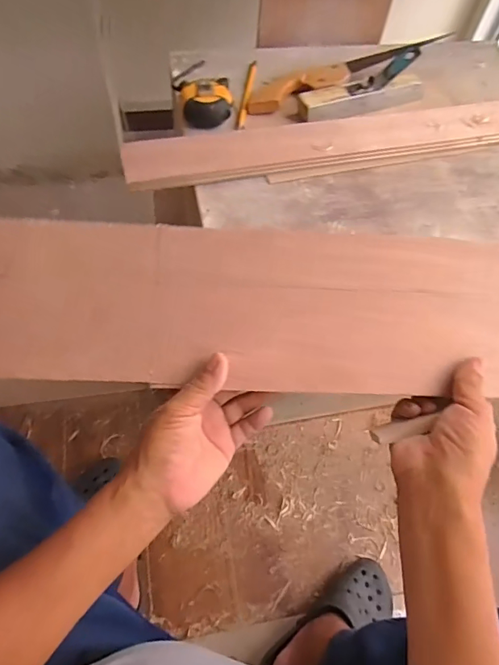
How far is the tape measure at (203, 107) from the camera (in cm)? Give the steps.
Edges: (178, 98), (233, 98)
Physical size parallel to the image plane: about 7.8 cm
Size in pixels = 233 - 178 = 55 px
Focal length: about 450 px
Depth = focal length * physical size / size in pixels = 450 * 7.8 / 55 = 63.8 cm
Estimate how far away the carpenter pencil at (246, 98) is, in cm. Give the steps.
Edges: (254, 60), (238, 130)
Physical size parallel to the image plane: about 11.0 cm
Size in pixels = sqrt((254 - 238)^2 + (130 - 60)^2) = 72 px
Depth = focal length * physical size / size in pixels = 450 * 11.0 / 72 = 68.8 cm
